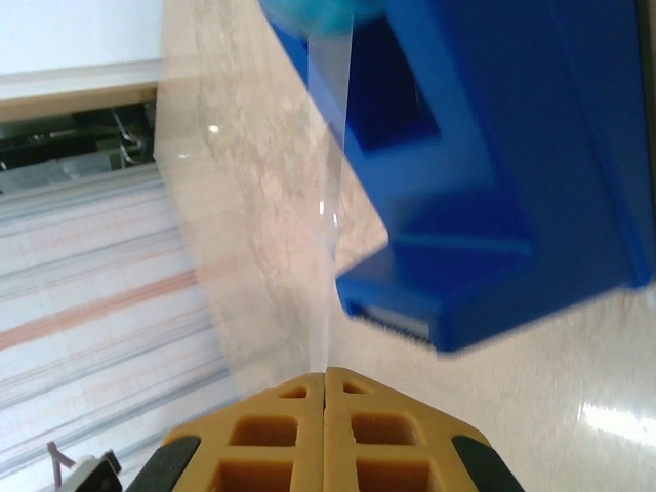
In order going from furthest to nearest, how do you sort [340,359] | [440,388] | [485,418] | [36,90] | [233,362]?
1. [233,362]
2. [36,90]
3. [340,359]
4. [440,388]
5. [485,418]

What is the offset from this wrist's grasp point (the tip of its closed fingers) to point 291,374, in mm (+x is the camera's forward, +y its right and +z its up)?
(348, -38, -110)

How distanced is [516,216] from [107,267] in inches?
35.89

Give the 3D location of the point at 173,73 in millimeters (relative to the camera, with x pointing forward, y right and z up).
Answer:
(492, -186, 209)

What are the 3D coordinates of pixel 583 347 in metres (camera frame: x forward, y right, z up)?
(0.128, 0.083, -0.033)

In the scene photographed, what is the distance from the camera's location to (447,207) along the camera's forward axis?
0.095 meters

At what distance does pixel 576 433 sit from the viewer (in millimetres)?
141

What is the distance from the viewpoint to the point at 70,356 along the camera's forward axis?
796 mm

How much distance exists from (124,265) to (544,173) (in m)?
0.912

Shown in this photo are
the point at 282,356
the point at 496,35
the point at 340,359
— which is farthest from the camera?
the point at 282,356

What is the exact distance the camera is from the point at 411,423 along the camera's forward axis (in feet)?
0.227

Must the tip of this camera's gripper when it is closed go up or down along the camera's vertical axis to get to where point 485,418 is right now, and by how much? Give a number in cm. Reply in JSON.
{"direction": "down", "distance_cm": 4.5}

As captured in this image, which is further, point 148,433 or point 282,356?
point 148,433

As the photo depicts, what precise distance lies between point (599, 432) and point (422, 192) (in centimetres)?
10.6

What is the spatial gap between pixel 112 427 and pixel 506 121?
95.4cm

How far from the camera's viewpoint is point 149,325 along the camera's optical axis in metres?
0.861

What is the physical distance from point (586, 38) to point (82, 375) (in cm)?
94.9

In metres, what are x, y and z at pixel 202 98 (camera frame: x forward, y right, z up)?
(0.416, -0.127, 0.150)

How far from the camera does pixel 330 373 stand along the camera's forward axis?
8.8 cm

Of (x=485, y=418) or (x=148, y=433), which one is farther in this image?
(x=148, y=433)

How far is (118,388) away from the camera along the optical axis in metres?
0.822

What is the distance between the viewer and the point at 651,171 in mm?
93

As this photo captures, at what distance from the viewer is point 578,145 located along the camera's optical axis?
0.082 meters

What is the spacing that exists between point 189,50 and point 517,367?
16.12 inches

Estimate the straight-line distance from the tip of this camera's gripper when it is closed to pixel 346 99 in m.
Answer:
0.070

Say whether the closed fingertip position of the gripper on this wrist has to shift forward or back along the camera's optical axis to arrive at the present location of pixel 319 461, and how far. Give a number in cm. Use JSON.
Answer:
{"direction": "back", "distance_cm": 3.6}

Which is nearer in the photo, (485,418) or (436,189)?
(436,189)
